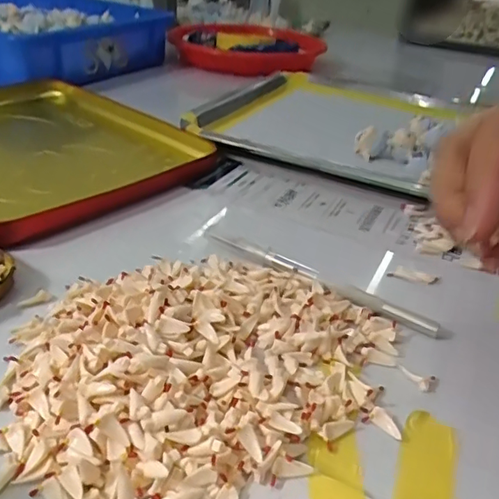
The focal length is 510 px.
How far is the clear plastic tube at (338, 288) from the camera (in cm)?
28.7
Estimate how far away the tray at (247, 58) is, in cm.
74.8
